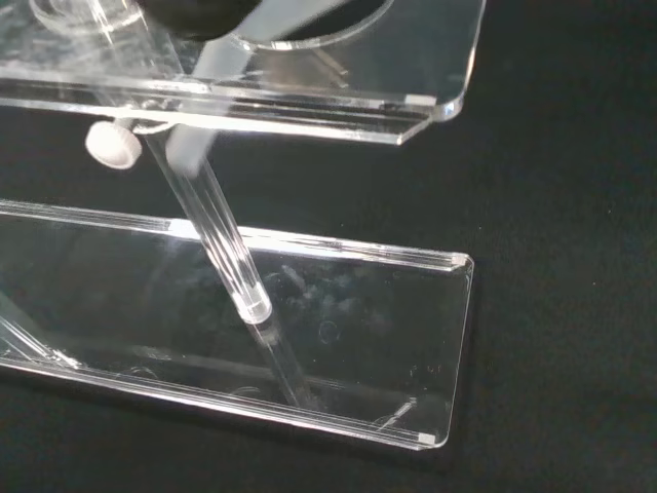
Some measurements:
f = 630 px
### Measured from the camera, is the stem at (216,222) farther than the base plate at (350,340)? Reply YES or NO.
NO.

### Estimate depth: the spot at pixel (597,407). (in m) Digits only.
0.264

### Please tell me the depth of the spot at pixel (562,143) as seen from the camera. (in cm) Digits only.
34.7

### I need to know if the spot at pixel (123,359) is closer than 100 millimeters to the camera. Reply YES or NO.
NO.

